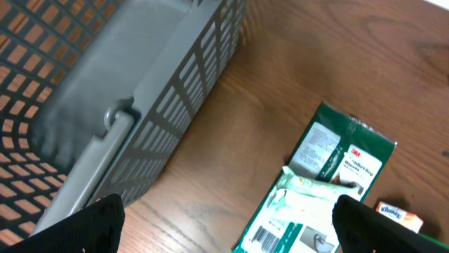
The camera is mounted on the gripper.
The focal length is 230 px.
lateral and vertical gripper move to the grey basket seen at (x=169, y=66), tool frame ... left: 35 mm, then up: 44 mm
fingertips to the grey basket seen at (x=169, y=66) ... 91 mm
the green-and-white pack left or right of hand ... right
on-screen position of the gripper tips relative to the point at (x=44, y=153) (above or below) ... below
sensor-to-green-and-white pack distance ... 380 mm
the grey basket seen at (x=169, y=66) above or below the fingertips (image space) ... above
